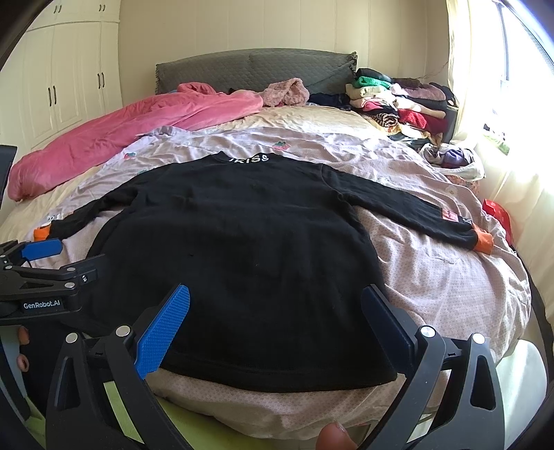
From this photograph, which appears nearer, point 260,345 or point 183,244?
point 260,345

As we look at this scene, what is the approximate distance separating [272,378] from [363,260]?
0.169m

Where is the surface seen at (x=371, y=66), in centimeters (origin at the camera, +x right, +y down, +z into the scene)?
(108.4, -181.9, 171.3)

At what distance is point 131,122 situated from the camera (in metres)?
0.780

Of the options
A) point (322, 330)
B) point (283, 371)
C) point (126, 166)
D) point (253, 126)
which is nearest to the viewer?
point (283, 371)

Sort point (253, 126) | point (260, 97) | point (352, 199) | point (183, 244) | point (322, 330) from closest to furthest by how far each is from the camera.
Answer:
1. point (322, 330)
2. point (183, 244)
3. point (352, 199)
4. point (253, 126)
5. point (260, 97)

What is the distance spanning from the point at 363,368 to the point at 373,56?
2.738m

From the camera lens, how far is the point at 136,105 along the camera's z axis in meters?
1.003

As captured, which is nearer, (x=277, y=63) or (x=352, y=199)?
(x=352, y=199)

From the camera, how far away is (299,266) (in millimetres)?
244

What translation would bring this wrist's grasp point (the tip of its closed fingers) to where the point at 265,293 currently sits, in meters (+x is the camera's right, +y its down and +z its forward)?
(-0.012, 0.034, 0.091)

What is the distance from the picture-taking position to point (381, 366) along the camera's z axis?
0.154 meters

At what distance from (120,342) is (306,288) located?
0.192m

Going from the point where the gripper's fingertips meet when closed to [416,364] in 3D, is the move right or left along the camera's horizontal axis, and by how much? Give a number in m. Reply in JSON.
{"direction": "right", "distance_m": 0.050}

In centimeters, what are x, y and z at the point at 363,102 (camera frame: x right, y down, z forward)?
(72.7, -103.2, 142.9)

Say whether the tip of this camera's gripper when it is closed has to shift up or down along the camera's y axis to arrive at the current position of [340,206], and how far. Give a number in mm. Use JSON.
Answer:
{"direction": "up", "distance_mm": 69}

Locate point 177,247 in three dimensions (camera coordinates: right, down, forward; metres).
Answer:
(-0.131, 0.027, 0.263)

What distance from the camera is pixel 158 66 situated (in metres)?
1.639

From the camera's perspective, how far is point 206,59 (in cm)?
164.9

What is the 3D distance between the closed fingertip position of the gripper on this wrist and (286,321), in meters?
0.091

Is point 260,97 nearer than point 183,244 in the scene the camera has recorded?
No

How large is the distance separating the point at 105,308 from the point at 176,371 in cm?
12.3

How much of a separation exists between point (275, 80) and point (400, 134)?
128.7 centimetres

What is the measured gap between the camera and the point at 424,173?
465mm

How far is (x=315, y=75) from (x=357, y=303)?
2191mm

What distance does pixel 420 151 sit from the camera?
1.315 meters

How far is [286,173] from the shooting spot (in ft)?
1.432
